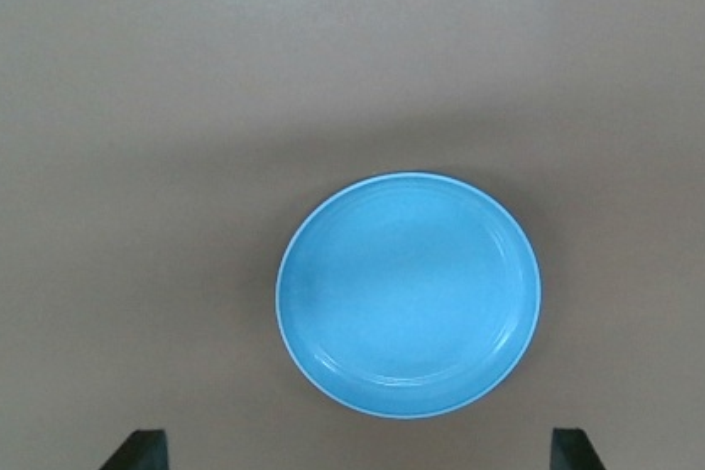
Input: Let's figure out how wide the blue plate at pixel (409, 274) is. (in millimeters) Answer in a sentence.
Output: The blue plate at pixel (409, 274) is approximately 197 mm in width.
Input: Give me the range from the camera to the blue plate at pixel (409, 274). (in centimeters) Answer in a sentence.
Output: Relative to the camera, the blue plate at pixel (409, 274) sits at a depth of 50.8 cm.
